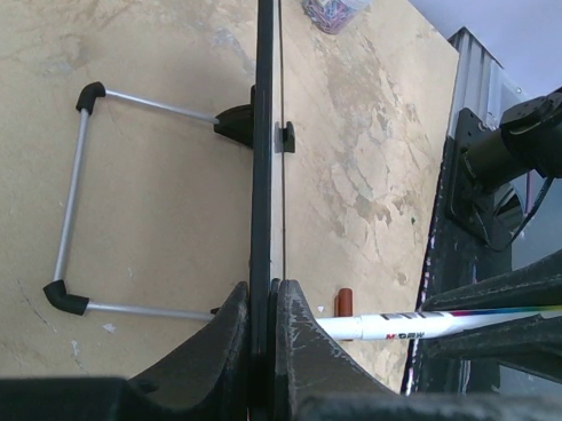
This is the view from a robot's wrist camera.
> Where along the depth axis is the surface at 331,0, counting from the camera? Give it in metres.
0.522 m
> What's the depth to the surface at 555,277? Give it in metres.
0.173 m
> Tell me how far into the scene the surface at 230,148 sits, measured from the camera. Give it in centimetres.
40.4 cm
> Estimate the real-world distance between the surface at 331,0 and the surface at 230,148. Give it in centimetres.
23.0 cm
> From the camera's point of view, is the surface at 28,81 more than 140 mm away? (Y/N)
Y
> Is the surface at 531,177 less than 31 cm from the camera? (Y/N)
N
